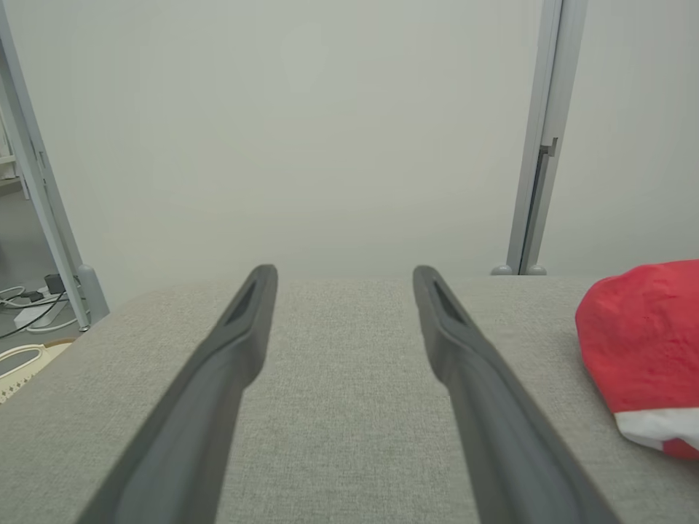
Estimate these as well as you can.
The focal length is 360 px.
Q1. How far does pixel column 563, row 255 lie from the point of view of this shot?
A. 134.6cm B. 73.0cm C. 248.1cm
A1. B

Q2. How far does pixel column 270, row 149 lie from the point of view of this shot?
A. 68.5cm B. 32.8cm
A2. A

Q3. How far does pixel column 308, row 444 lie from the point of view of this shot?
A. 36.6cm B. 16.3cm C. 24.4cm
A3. C

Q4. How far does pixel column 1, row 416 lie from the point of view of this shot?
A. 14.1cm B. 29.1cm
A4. B

